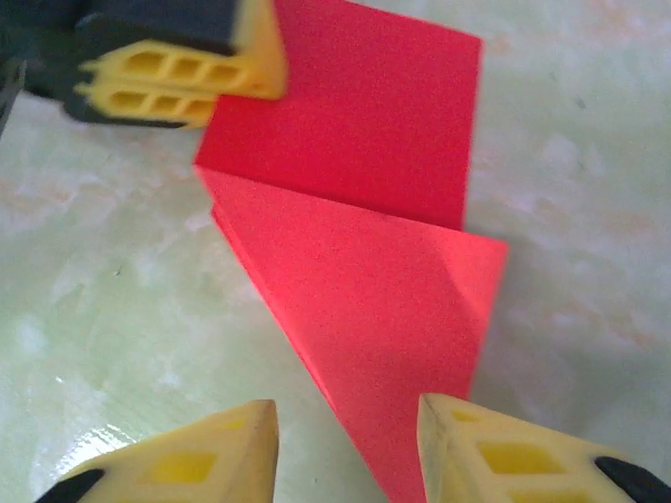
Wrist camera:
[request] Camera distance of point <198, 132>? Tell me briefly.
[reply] The depth is 189 millimetres.
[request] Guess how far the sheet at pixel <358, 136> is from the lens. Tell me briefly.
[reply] That's 164 millimetres.
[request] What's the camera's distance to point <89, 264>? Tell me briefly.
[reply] It's about 175 millimetres away.
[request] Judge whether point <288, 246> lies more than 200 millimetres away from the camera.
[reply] nope
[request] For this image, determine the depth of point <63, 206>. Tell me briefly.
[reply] Roughly 184 millimetres.
